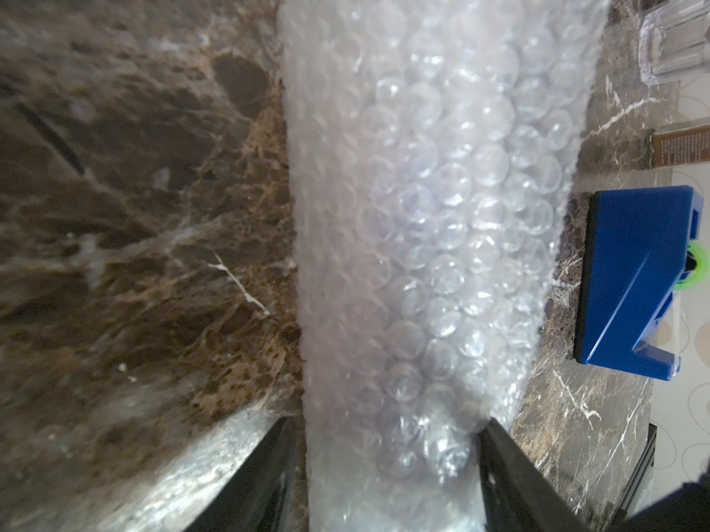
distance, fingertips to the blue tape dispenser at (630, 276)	261 millimetres.
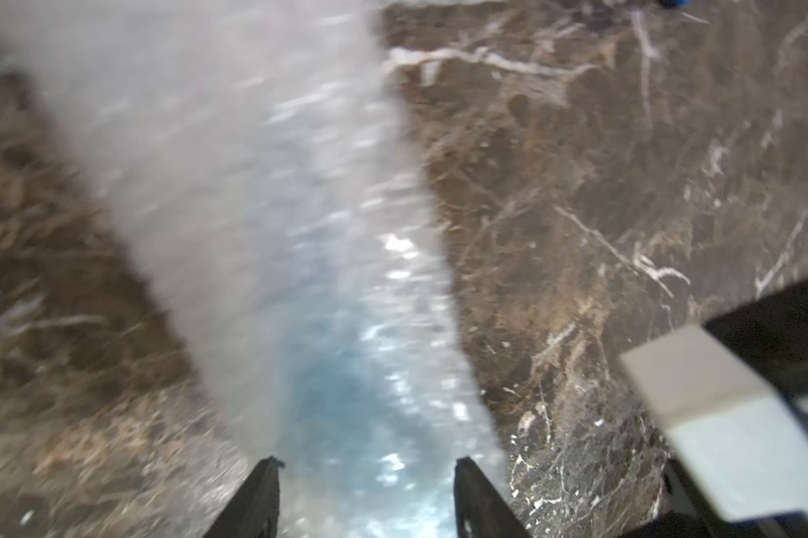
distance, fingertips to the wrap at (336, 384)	59 millimetres.
